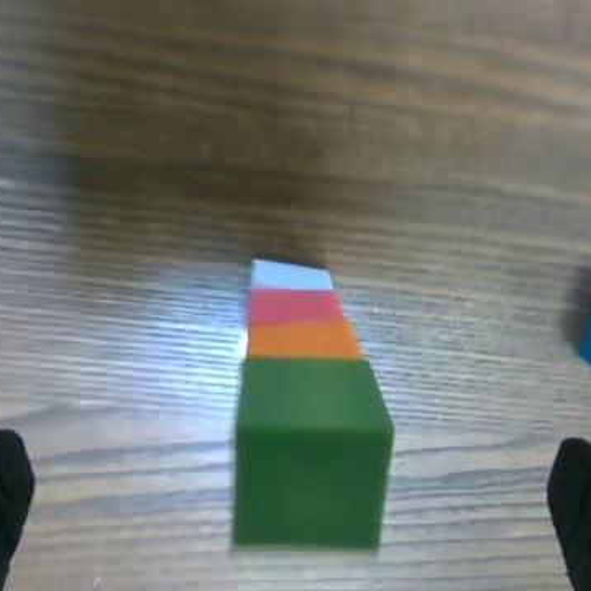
After exchanging the positions of the green cube at x=312, y=447 and the red cube at x=291, y=307, would the camera see the red cube at x=291, y=307 as the more distant of the two?
no
Suppose the photo is turned upside down. Does the red cube at x=291, y=307 end up nearer the bottom than the green cube at x=312, y=447?
yes
